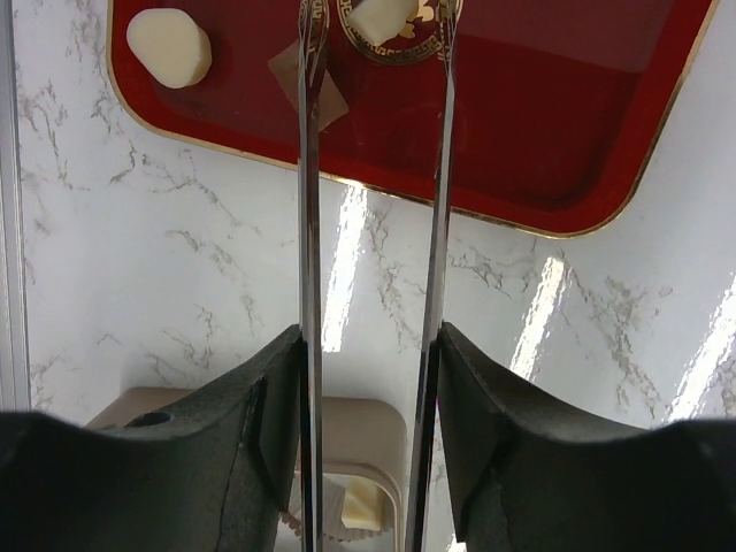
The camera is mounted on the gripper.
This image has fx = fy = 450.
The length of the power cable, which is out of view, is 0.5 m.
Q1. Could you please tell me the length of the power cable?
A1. The power cable is 0.5 m long.

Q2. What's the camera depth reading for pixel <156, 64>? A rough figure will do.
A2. 197mm

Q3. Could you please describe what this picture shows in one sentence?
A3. A gripper with two long metal fingers is held over a white marble-patterned surface, with a red, gold-rimmed tray holding pale pieces at the top and a beige container at the bottom.

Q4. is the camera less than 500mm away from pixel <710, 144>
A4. yes

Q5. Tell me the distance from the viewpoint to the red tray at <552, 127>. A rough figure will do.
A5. 204mm

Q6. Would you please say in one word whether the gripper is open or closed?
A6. Open.

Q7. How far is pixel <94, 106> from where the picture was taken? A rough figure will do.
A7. 226mm

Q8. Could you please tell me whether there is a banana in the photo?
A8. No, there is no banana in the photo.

